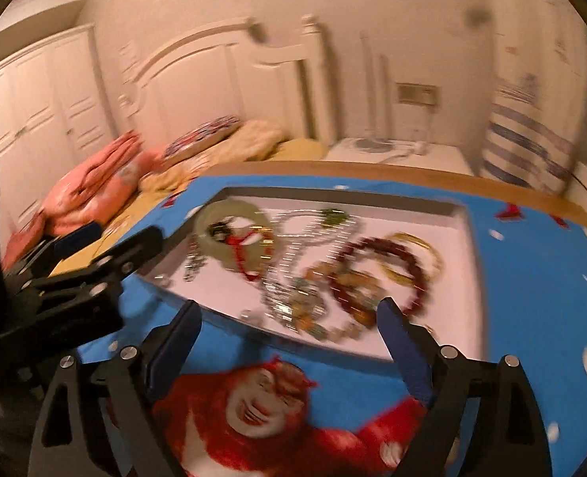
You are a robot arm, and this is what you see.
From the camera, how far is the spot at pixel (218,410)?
roughly 12.7 centimetres
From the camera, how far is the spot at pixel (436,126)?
roughly 77.9 centimetres
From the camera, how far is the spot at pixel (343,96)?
roughly 87.6 centimetres
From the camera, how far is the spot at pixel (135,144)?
roughly 96.0 centimetres
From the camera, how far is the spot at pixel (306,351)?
roughly 14.7 centimetres
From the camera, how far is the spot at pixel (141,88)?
roughly 116.2 centimetres
